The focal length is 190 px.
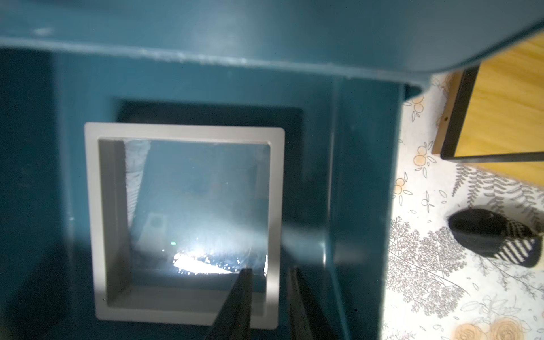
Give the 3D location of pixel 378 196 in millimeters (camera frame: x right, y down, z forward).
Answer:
(41, 9, 71)

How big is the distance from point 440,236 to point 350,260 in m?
0.178

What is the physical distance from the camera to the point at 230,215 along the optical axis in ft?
0.408

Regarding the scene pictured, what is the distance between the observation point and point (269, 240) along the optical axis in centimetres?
10.8

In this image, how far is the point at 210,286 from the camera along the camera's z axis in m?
0.128

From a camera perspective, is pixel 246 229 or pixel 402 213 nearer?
pixel 246 229

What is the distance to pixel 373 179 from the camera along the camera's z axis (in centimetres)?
7.5

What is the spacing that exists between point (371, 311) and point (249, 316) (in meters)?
0.050

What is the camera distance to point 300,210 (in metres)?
0.126

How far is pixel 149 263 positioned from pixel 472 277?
30.9 cm

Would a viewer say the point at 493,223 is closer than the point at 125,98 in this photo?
No

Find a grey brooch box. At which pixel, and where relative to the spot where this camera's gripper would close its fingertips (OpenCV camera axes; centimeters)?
(185,224), offset (-5.6, -1.7, 3.0)

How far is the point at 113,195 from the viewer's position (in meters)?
0.115

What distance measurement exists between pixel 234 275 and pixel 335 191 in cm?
8.5

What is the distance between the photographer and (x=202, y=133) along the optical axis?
0.333ft

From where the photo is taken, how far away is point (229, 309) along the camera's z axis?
0.219ft

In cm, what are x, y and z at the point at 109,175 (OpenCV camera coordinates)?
(-9.3, 0.3, 11.1)
